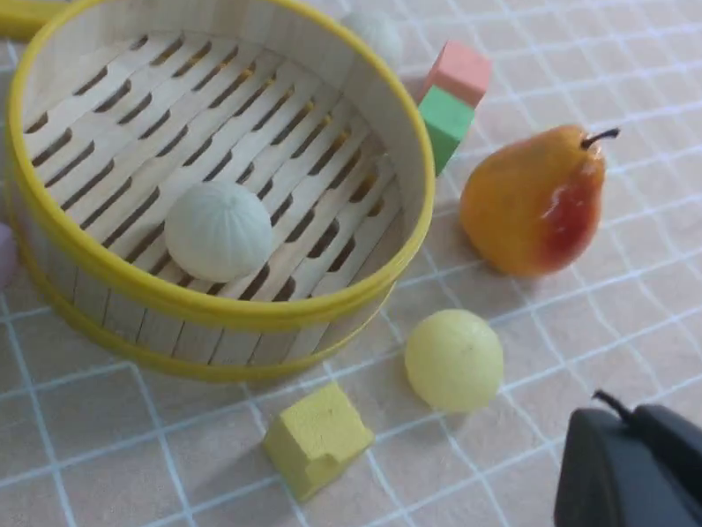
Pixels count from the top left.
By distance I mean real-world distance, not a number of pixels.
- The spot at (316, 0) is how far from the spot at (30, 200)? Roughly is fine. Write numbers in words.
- Thirty-four centimetres.
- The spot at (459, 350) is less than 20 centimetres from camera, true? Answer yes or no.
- No.
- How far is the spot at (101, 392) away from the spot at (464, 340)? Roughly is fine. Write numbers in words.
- Nineteen centimetres.
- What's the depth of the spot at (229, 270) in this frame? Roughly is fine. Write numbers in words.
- Thirty-eight centimetres.
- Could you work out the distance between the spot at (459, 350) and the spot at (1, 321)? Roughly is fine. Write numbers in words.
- Twenty-three centimetres.
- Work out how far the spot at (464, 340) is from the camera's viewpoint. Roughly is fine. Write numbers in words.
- Forty-three centimetres.
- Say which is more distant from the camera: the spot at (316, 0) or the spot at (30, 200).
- The spot at (316, 0).
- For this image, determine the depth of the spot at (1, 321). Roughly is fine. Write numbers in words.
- Thirty-eight centimetres.
